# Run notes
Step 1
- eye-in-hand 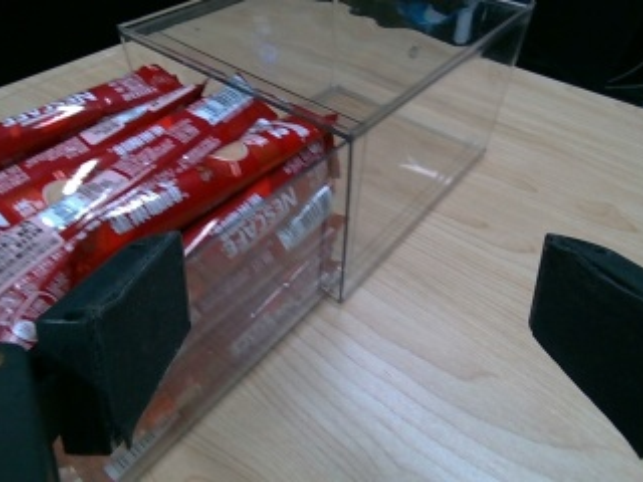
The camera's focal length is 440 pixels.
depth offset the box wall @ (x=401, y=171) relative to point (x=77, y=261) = 10 cm.
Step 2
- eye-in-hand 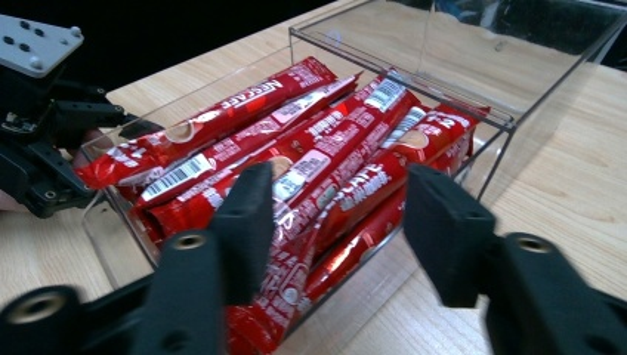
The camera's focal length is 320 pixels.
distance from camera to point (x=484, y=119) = 15 cm.
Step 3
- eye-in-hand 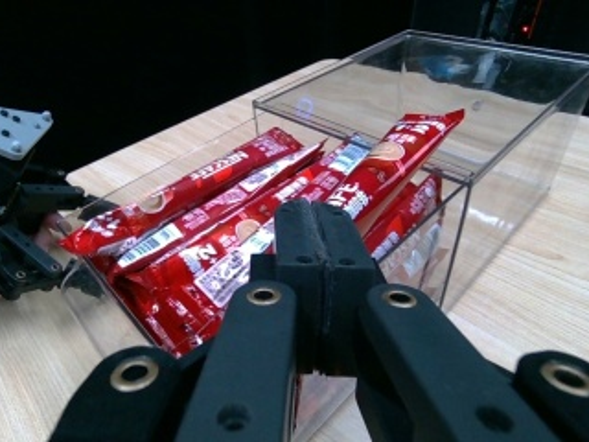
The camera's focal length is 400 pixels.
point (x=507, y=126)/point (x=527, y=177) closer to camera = Point (x=527, y=177).
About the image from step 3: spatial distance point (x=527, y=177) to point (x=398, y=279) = 14 cm.
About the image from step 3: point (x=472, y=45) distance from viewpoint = 33 cm.
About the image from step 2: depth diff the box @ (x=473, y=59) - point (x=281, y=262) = 23 cm.
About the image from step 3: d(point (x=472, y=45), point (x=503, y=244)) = 16 cm.
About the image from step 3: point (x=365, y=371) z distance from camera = 8 cm.
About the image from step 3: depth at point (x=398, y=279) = 19 cm.
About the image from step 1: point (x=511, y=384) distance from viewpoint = 21 cm.
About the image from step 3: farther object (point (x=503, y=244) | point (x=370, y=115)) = Point (x=370, y=115).
